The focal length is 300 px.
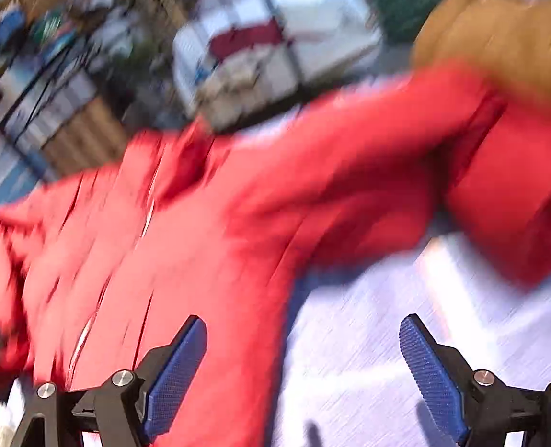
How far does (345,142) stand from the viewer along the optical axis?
0.730 ft

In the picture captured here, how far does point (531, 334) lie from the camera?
16.1 cm

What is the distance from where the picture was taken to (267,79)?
4.507ft

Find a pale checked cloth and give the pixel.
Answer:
[399, 359]

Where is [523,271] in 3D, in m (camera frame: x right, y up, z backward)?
(0.204, -0.037, -0.178)

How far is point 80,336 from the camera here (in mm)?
309

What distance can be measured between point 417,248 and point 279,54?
1.526 m

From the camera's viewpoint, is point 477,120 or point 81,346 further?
point 81,346

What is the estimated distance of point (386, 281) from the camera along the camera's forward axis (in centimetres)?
26.7

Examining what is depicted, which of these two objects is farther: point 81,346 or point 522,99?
point 81,346

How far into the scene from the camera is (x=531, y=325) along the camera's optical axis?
165 mm

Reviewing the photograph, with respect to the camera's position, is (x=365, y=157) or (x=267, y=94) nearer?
(x=365, y=157)

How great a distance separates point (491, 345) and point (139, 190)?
1.765 feet

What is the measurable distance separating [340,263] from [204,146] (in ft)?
1.080

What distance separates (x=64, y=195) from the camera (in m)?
0.517

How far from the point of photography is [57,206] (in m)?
0.500

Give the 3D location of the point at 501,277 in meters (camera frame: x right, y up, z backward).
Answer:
(0.205, -0.048, -0.209)

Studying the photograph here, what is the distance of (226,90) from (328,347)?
1.421 m
